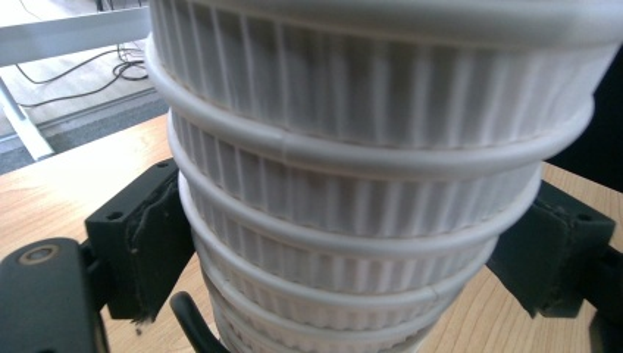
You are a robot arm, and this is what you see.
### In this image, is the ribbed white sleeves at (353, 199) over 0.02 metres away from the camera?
Yes.

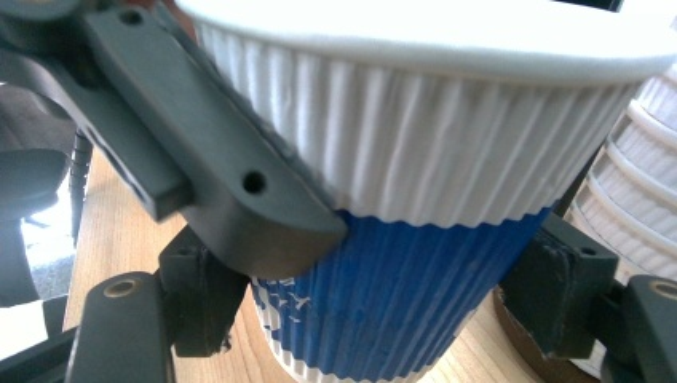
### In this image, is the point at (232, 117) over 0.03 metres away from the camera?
Yes.

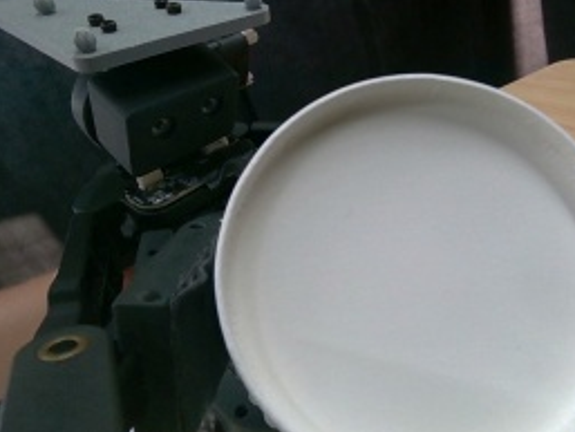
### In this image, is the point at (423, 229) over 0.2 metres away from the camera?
No.

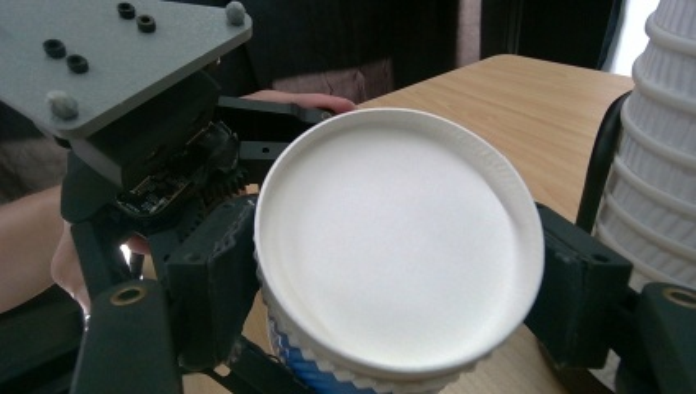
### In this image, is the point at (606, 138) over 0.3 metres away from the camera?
No.

